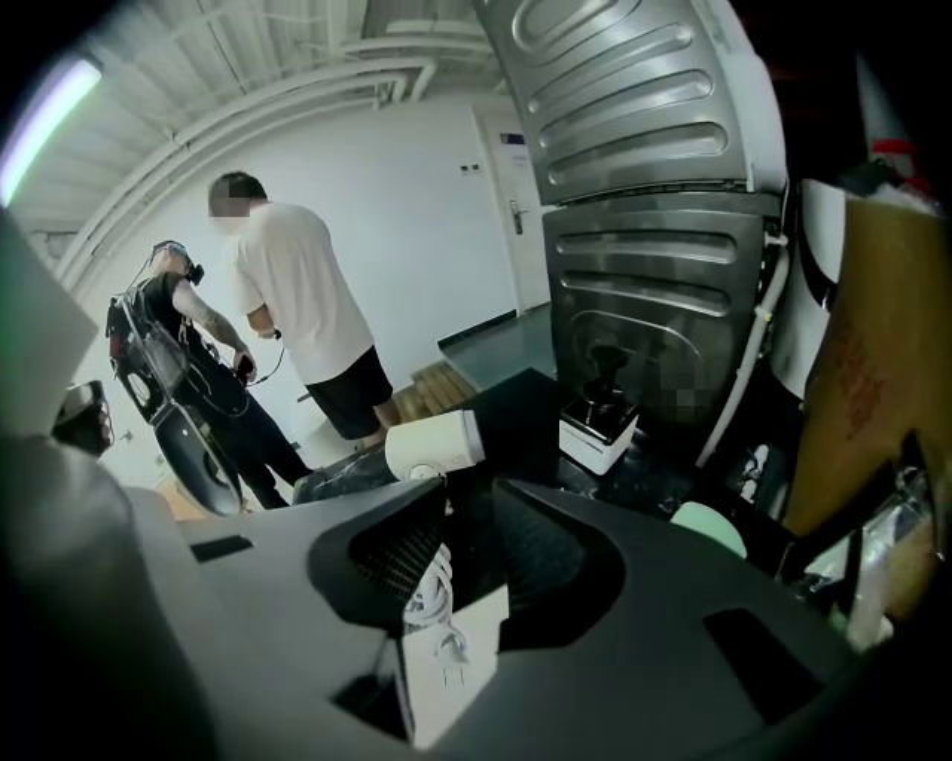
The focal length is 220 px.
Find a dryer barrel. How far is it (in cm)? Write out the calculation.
Pixel: (433, 442)
Edges: (385, 459), (479, 435)
Size in the image = √((479 − 385)² + (459 − 435)²) = 97 px
True size ≈ 11.7 cm
Depth = focal length × true size / size in the image = 220 × 11.7 / 97 = 26.5 cm
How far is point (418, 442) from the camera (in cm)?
25.8
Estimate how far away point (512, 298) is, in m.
2.23
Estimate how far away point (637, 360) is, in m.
0.47
